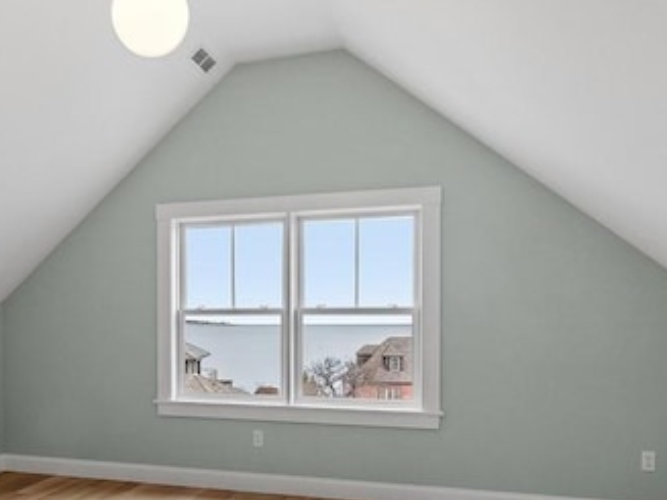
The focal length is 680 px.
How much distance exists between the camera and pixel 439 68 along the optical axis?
13.0 ft

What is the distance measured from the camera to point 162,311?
5013 mm

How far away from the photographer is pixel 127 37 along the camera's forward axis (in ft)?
9.16

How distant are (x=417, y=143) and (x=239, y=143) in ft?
4.16

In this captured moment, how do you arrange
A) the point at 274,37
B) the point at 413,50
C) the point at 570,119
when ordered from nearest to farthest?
the point at 570,119 → the point at 413,50 → the point at 274,37

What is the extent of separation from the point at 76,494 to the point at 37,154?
2.38 m

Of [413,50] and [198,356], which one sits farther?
[198,356]

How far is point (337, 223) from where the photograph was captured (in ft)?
16.2

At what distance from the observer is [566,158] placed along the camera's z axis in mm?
3842

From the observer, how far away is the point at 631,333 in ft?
14.5

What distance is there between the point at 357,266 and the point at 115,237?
1.90 metres

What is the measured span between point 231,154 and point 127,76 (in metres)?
1.00

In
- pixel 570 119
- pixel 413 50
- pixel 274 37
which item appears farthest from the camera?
pixel 274 37

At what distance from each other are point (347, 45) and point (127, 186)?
1.94 m

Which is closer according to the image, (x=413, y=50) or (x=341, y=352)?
(x=413, y=50)

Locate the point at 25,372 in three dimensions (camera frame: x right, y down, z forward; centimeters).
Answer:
(-252, 100, 520)

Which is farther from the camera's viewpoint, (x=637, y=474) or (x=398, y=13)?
(x=637, y=474)

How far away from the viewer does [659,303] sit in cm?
443

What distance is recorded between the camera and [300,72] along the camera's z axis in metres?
5.00

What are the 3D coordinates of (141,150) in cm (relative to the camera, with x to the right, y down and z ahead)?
(-147, -76, 508)

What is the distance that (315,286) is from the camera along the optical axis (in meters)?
4.92

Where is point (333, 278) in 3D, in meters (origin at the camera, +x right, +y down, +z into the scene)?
(-0.02, 0.21, 4.91)

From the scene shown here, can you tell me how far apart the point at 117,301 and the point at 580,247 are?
129 inches
